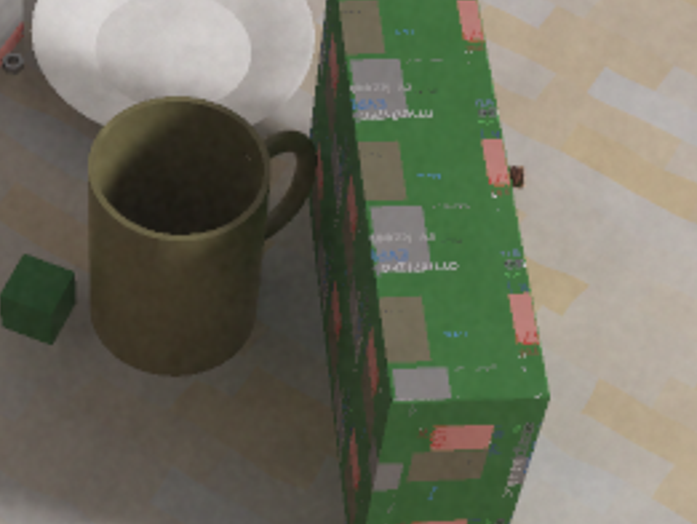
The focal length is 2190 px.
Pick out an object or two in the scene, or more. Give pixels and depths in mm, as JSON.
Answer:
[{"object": "block", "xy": [38, 298], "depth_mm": 990}, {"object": "box", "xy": [420, 276], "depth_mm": 861}, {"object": "mug", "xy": [182, 191], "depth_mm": 1012}, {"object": "plate", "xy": [172, 25], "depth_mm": 1119}]

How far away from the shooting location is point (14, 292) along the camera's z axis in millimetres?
990

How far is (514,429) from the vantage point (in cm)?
85.2

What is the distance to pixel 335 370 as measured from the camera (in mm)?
986

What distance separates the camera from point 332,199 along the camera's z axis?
97.6cm

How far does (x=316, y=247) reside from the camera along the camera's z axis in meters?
1.041

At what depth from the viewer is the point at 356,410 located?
36.23 inches
